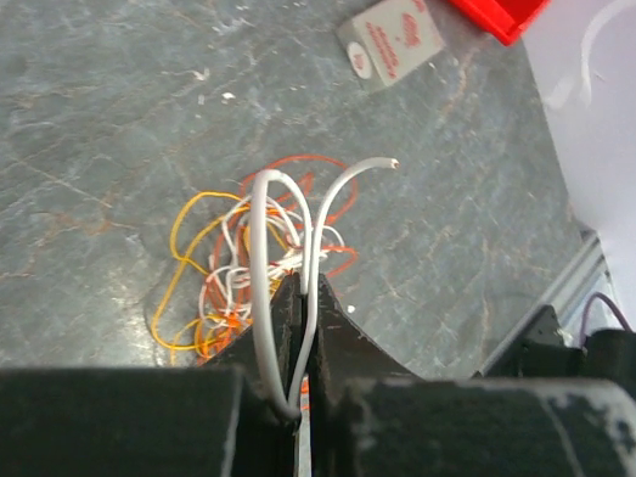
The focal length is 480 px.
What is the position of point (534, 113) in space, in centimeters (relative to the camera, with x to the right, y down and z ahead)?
(30.2, -17.4, 66.0)

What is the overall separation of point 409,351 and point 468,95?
0.308 m

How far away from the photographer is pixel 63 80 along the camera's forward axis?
283mm

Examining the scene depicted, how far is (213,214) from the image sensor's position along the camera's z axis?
1.115ft

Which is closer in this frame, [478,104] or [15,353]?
[15,353]

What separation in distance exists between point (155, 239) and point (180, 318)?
56 mm

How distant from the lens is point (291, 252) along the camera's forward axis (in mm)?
374

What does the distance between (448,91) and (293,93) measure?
222 mm

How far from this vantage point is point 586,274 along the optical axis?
72.0cm

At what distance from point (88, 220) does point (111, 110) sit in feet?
0.239

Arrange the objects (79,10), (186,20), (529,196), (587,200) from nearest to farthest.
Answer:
(79,10) → (186,20) → (529,196) → (587,200)

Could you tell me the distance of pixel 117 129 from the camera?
0.988 ft

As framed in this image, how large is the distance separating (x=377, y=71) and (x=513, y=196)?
0.283 meters

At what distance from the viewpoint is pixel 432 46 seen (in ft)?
1.559

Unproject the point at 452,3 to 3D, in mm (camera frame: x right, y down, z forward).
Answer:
(151, -264, 525)

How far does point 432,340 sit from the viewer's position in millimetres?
482

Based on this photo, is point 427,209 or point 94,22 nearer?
point 94,22

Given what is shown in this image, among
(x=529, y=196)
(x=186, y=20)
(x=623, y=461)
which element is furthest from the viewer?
(x=529, y=196)

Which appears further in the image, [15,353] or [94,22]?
[94,22]

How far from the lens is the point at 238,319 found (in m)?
0.347

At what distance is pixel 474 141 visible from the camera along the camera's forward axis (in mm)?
560

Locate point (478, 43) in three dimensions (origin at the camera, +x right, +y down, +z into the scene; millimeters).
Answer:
(199, -243, 584)

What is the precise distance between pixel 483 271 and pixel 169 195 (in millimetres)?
375
